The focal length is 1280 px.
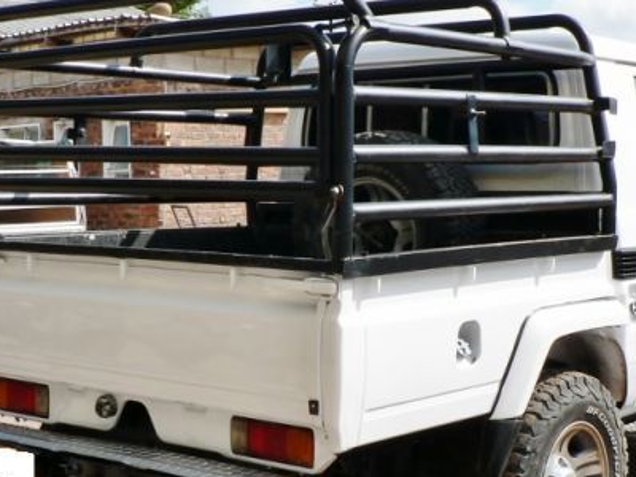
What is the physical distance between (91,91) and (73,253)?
11.7 metres

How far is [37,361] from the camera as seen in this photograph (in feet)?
15.5

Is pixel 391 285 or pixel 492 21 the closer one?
pixel 391 285

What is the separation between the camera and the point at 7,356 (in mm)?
4815

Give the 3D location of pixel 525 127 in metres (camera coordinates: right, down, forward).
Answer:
(0.86, -0.46, 5.27)

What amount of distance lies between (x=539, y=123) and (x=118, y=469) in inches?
87.2

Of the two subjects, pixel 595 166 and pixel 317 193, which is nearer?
pixel 317 193

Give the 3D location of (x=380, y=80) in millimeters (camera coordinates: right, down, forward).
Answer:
(273, -683, 5567)

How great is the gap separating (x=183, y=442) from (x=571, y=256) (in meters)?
1.58

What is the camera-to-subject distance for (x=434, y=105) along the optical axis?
13.7 feet

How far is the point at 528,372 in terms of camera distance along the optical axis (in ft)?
14.5

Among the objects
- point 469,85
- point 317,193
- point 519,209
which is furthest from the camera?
point 469,85

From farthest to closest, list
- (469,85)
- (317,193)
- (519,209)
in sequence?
(469,85) → (519,209) → (317,193)

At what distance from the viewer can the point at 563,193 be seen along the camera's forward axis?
5.05m

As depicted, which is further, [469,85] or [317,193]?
[469,85]

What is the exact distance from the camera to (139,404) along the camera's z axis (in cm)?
452

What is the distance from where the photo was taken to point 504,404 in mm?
4373

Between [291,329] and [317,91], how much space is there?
72cm

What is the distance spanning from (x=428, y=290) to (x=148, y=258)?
3.10ft

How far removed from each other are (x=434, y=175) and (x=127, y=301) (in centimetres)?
126

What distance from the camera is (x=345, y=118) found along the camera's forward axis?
12.5ft

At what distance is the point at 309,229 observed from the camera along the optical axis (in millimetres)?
4906

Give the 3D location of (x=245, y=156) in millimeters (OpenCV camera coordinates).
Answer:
(-226, -256, 4045)
